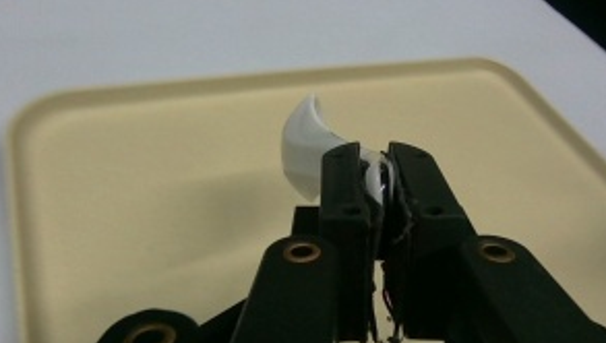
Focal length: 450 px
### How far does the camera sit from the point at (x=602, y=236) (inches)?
around 11.4 inches

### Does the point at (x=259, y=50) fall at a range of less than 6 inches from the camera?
no

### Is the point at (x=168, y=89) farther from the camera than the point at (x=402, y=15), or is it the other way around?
the point at (x=402, y=15)

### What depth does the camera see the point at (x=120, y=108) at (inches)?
around 10.6 inches

